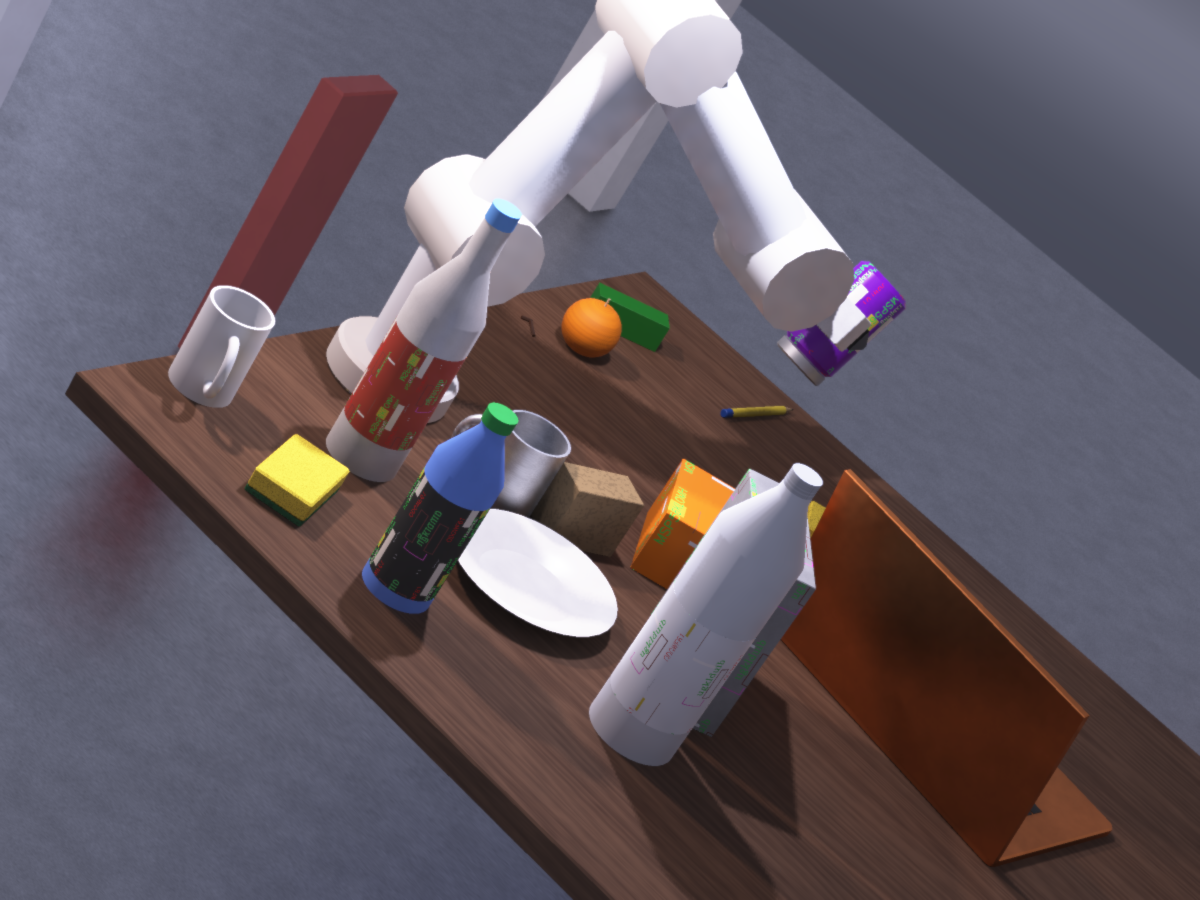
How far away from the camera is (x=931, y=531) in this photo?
124.42 inches

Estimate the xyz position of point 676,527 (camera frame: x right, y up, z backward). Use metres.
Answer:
(0.076, -0.077, -2.697)

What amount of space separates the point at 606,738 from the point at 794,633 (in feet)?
1.197

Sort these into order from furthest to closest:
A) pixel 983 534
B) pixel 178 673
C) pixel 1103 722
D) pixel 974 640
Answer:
pixel 983 534 → pixel 178 673 → pixel 1103 722 → pixel 974 640

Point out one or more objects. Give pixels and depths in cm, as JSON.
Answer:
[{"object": "pen", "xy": [754, 411], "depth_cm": 315.3}, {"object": "sponge", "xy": [297, 480], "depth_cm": 248.0}]

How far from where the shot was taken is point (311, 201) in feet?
14.666

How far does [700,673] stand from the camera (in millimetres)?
2397

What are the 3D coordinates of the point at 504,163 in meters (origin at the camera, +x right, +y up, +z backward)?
(-0.093, 0.278, -2.636)

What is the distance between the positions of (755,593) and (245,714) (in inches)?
65.03

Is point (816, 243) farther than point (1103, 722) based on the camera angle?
No

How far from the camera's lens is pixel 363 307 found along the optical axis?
5040 millimetres

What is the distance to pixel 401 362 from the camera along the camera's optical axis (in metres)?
2.541

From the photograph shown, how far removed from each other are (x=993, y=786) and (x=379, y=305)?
2682 mm

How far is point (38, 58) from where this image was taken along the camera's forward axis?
5.174 metres

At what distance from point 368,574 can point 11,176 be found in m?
2.518

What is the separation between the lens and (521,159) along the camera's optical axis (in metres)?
2.629

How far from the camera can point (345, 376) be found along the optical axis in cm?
271.2

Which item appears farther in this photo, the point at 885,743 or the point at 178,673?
the point at 178,673
